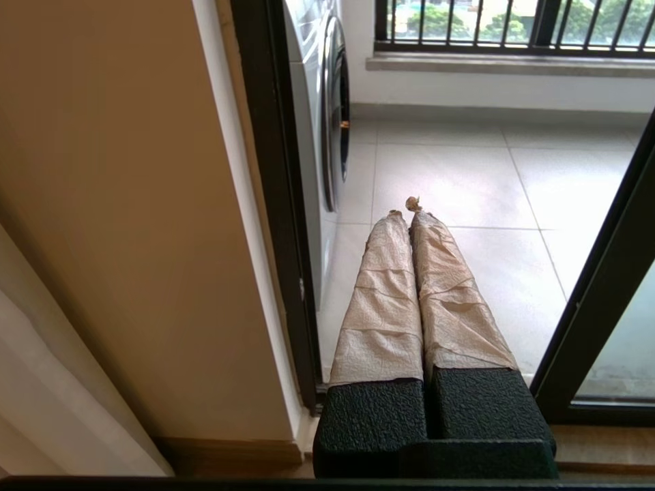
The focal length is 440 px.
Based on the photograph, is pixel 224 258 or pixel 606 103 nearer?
pixel 224 258

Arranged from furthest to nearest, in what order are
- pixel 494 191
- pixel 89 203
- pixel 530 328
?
pixel 494 191 → pixel 530 328 → pixel 89 203

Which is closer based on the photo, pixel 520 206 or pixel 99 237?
pixel 99 237

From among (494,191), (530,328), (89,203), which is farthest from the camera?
(494,191)

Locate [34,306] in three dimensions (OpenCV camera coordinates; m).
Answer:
(-0.344, 0.072, 0.551)

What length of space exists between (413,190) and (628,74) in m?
1.094

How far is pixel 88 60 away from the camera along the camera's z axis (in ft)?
1.433

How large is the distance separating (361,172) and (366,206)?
21.6cm

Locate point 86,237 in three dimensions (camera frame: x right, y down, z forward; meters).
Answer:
(-0.296, -0.009, 0.571)

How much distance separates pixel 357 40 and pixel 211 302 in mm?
1656

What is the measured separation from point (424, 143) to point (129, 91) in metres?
1.622

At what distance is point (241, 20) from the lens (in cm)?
45.3

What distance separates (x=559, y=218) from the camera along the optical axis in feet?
4.904

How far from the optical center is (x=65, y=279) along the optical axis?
619mm

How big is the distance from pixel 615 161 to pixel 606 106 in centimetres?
35.3

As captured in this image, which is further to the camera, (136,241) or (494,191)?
(494,191)

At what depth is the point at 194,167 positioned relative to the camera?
0.493 meters

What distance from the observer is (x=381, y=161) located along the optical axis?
1862mm

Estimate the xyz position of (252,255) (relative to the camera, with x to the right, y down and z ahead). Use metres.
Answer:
(-0.094, 0.013, 0.574)

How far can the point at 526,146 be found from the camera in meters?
1.837

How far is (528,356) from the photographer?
111.6cm

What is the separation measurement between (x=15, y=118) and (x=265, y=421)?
628mm

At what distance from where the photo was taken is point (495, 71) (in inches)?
74.21
